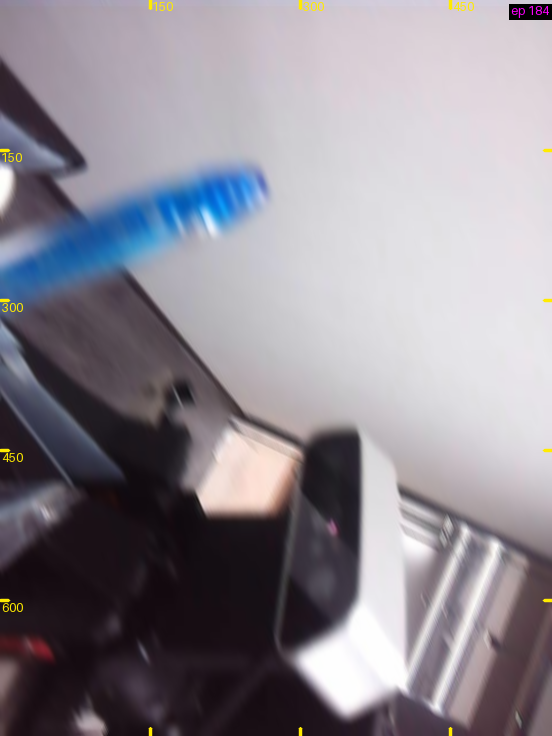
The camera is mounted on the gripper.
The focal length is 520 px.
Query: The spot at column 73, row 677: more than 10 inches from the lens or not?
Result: nope
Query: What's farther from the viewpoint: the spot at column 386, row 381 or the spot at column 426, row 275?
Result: spot at column 386, row 381
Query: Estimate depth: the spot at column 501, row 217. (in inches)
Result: 29.4
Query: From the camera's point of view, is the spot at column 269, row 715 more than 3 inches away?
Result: yep
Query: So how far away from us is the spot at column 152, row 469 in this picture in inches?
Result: 6.6
